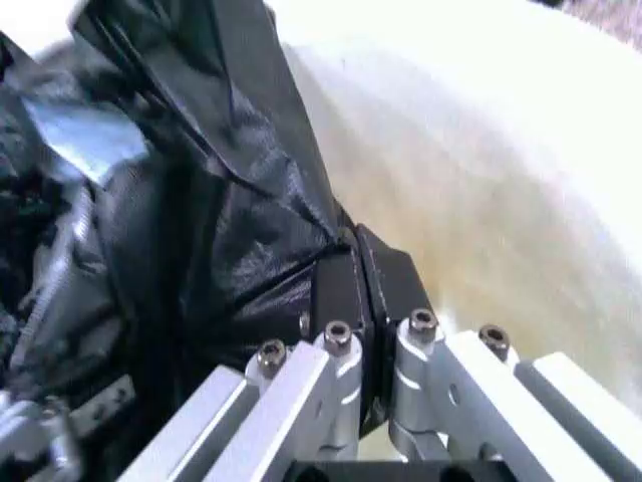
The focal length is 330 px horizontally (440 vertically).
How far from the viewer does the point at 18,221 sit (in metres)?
0.61

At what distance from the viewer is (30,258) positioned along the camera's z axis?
0.64 metres
